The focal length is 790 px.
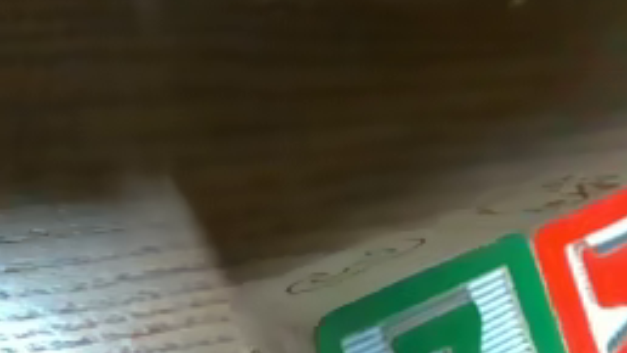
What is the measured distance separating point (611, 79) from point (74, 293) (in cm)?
11.3

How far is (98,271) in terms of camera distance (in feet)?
0.40

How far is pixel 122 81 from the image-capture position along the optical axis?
11.4 centimetres

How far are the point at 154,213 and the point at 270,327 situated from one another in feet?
0.10

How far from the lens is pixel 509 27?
0.15 meters

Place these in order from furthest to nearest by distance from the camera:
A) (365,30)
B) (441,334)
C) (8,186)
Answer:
(365,30) > (8,186) > (441,334)

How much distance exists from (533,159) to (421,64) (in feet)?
0.12

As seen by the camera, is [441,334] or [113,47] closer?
[441,334]

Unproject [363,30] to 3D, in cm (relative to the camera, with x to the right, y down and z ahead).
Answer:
(0.8, -2.4, 13.2)

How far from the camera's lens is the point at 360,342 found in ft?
0.26

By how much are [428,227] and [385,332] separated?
0.241ft

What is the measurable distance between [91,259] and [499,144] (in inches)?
3.14

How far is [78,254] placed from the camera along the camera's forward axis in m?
0.12

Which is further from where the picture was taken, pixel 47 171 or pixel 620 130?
pixel 620 130

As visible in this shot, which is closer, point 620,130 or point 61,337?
point 61,337

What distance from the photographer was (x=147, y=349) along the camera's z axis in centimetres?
12.8

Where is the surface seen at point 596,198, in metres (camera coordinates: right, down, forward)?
(0.059, 0.004, 0.172)

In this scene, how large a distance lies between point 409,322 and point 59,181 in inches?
2.30

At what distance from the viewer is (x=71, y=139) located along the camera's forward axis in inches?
4.43

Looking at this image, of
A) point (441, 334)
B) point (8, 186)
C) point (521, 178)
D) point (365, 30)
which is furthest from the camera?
point (521, 178)

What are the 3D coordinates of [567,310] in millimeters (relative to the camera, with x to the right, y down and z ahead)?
(27, 14, 89)

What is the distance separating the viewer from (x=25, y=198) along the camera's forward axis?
111 mm

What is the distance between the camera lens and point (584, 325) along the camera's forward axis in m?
0.09
